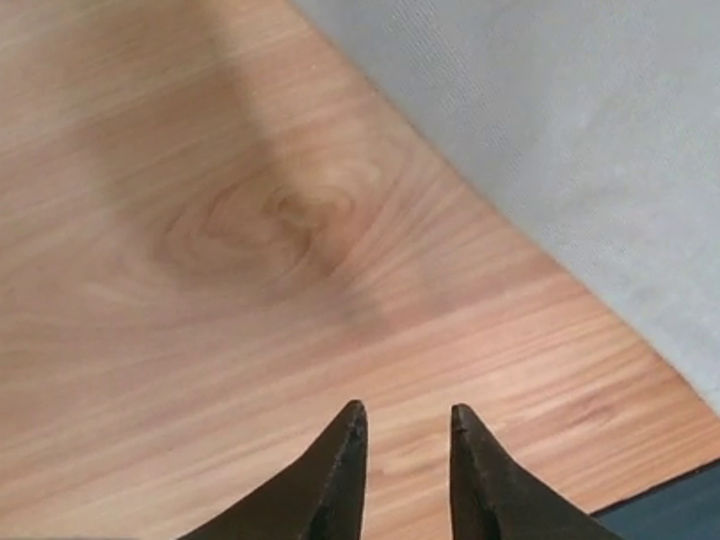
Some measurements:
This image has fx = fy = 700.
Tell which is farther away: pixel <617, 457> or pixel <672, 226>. Pixel <617, 457>.
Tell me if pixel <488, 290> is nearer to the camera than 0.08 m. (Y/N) N.
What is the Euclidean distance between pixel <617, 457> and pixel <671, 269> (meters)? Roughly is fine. 0.08 m.
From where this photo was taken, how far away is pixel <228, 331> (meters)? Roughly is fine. 0.16 m.
